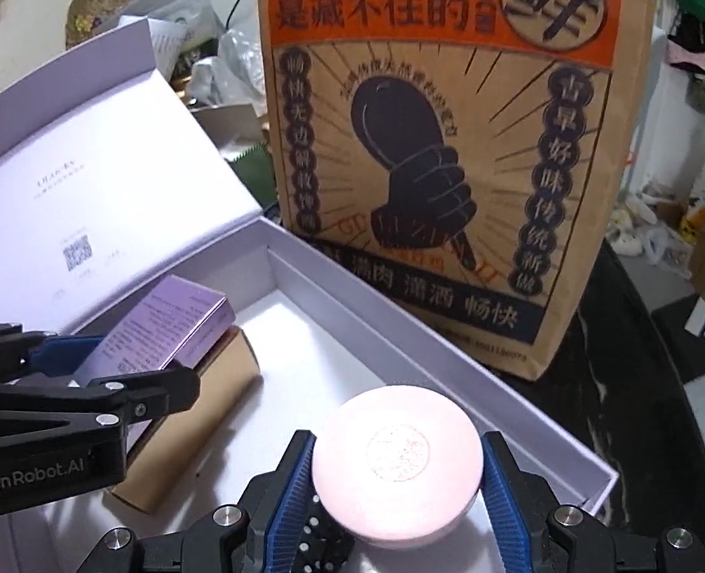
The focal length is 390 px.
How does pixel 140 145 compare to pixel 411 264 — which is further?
pixel 140 145

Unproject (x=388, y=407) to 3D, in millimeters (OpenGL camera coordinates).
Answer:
(10, -36, -112)

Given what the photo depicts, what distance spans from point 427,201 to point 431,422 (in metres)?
0.092

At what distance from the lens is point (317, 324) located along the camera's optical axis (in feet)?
0.751

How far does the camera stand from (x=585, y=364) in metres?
0.187

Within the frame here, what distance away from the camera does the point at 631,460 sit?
140mm

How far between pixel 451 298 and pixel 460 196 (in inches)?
2.05

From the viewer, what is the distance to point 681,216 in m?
1.375

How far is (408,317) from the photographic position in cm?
15.1

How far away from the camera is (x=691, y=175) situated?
1.291 m

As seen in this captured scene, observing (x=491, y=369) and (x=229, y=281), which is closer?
(x=491, y=369)

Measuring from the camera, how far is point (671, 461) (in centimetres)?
13.3

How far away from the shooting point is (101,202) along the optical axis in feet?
0.700

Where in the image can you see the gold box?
(204, 404)

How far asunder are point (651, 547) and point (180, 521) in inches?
7.20

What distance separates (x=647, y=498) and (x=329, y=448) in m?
0.153

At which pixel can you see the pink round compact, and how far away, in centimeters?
[397,462], 9.8 centimeters

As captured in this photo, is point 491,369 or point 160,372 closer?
point 160,372

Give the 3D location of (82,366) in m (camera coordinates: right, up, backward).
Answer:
(-0.133, -0.033, -0.154)
